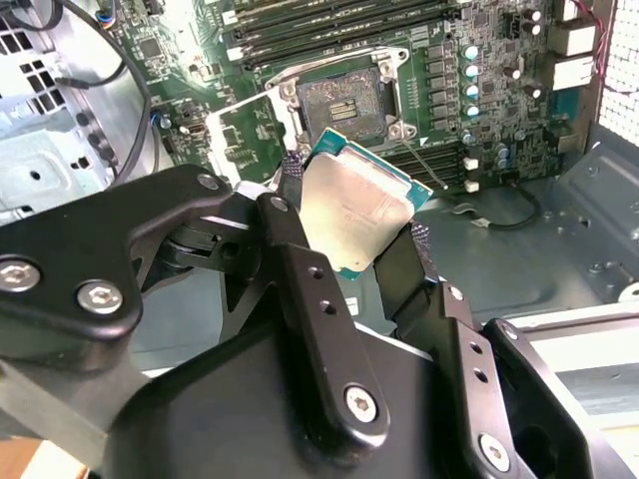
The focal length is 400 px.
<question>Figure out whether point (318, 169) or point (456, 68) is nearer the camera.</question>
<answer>point (318, 169)</answer>
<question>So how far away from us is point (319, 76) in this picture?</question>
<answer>~11.0in</answer>
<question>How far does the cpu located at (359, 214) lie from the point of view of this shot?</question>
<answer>~5.6in</answer>
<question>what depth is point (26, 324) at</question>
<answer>~2.1in</answer>
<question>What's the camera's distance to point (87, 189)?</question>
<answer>~9.6in</answer>
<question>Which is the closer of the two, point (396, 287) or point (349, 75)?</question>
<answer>point (396, 287)</answer>
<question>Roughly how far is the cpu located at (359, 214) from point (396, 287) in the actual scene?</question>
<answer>~1.1in</answer>
